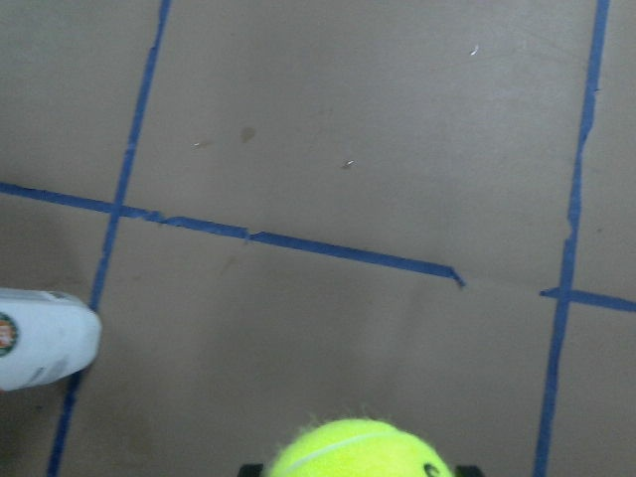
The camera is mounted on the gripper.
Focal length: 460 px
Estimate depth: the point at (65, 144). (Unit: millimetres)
Approx. 441 mm.
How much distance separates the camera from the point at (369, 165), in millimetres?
Approx. 403 mm.
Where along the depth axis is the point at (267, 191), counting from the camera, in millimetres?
Approx. 411 mm.
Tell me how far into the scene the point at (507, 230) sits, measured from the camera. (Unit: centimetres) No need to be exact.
Approx. 38 cm.
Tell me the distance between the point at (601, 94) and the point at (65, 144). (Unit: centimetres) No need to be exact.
Approx. 49 cm.
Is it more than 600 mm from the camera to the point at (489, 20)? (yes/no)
No.
